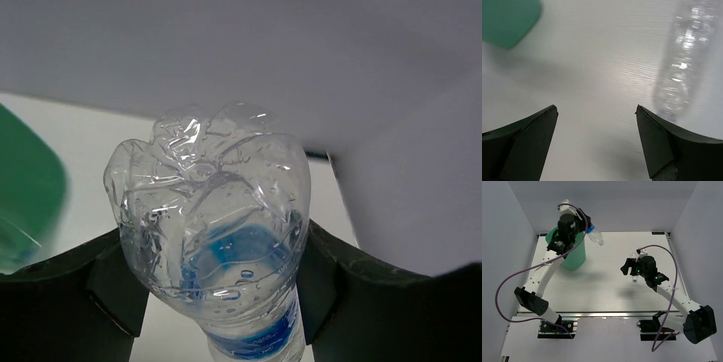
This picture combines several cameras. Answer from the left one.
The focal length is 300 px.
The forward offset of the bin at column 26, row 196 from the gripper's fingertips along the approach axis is 4.3 in.
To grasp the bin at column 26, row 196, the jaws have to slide left.
